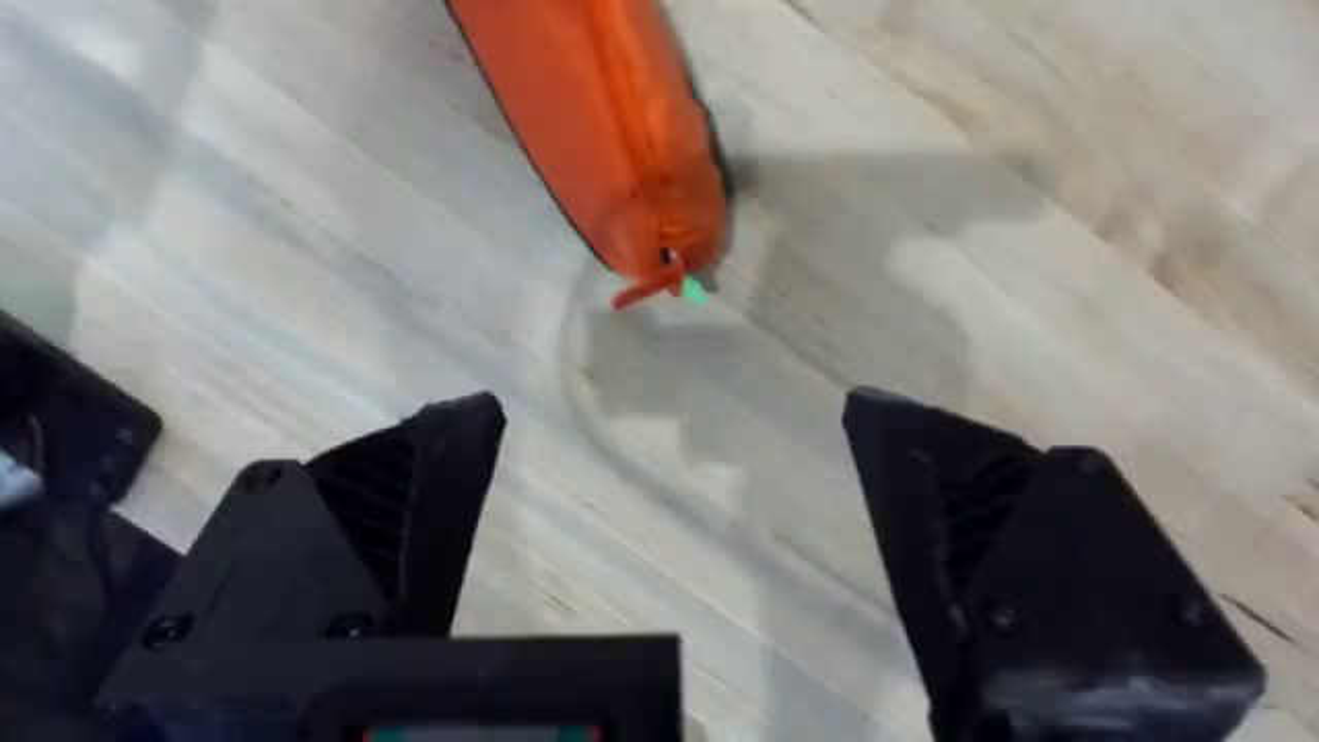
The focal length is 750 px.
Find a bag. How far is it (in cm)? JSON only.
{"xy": [588, 104], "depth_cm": 29.7}
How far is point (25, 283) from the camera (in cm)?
41.5
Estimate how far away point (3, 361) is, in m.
0.411
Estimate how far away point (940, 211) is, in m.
0.374
